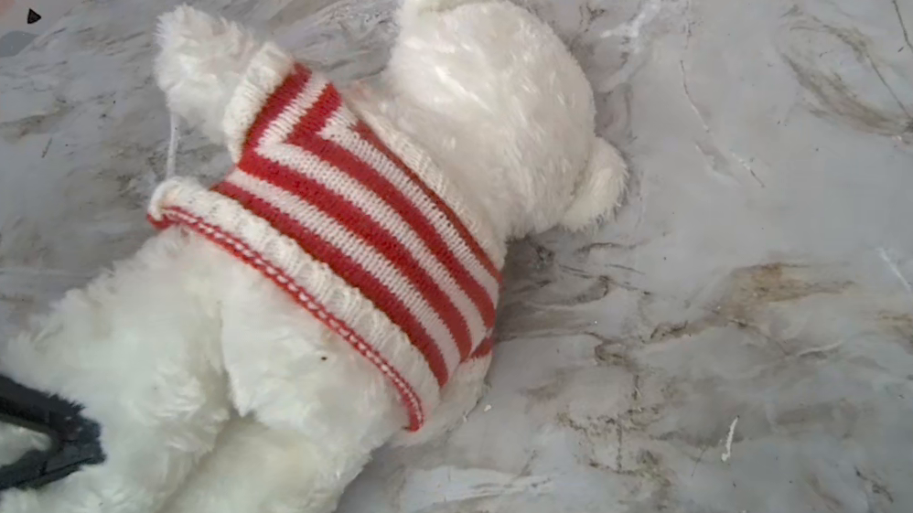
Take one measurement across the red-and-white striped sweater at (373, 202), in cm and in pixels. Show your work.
Real size ≈ 6.9 cm
Edges: (296, 299), (418, 147)
Size in pixels = √((418 - 296)² + (299 - 147)²) = 195 px
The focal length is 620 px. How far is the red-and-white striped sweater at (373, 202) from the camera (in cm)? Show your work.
Depth = focal length · real size / size in pixels = 620 · 6.9 / 195 = 21.9 cm
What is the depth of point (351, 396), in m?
0.218
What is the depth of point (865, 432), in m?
0.262
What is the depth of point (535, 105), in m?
0.282
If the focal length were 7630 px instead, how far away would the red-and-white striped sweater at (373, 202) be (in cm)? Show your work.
Depth = focal length · real size / size in pixels = 7630 · 6.9 / 195 = 270.0 cm
